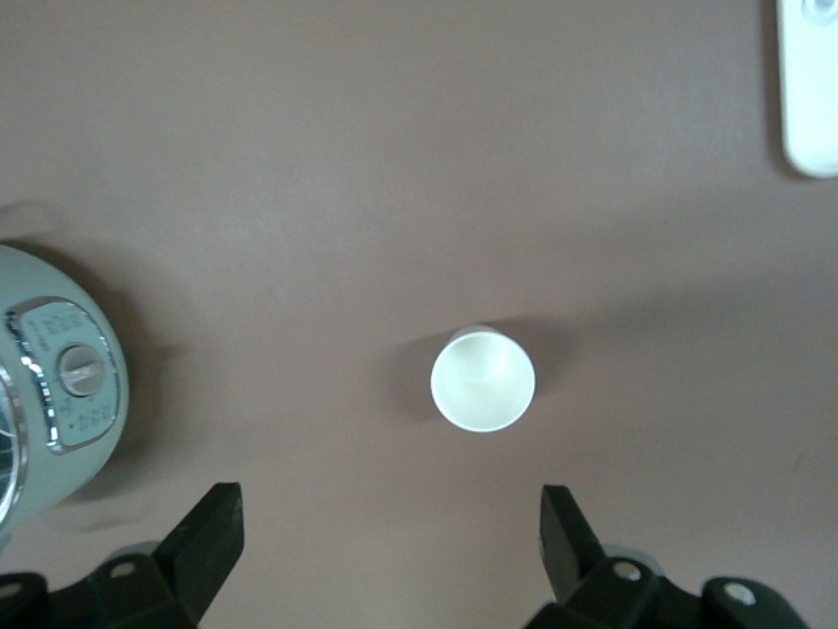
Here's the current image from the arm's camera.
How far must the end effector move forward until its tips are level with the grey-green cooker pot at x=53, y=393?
8.0 inches.

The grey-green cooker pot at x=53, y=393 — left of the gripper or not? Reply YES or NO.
YES.

